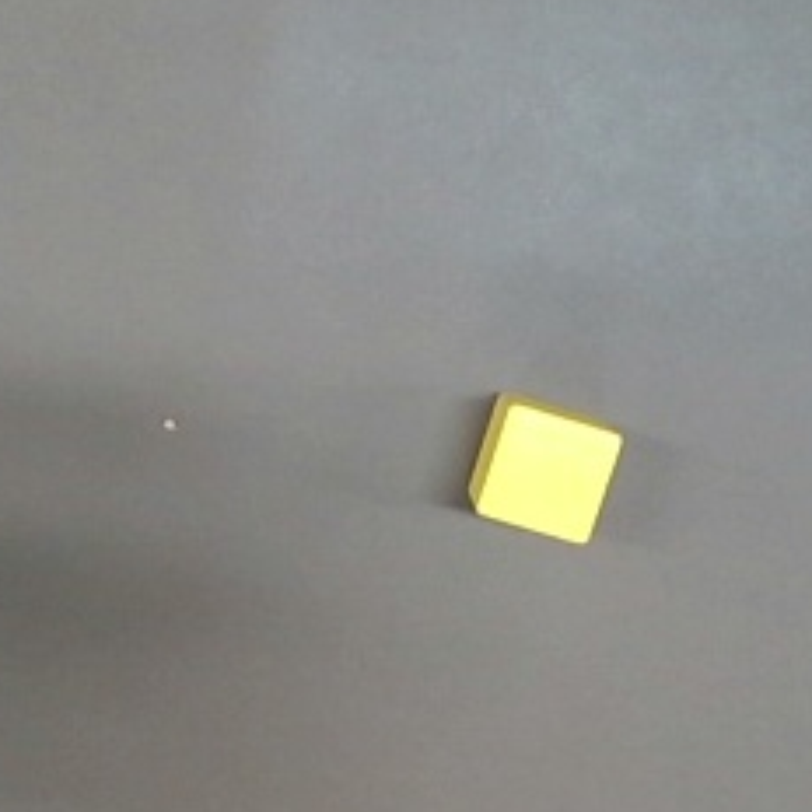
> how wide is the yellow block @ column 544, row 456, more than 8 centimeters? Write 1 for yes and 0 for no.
0
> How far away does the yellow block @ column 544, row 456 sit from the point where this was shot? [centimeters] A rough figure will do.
Somewhere near 57 centimeters.
